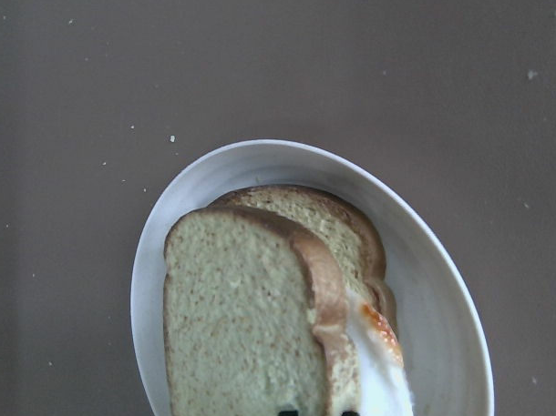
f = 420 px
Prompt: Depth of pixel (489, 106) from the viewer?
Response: About 16.5cm

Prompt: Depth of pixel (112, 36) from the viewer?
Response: About 29.8cm

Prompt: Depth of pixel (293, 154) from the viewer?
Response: About 19.2cm

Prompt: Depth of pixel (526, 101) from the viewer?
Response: About 15.7cm

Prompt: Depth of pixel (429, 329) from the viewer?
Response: About 17.7cm

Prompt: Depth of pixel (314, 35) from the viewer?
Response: About 20.6cm

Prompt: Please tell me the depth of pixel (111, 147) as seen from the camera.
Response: About 30.9cm

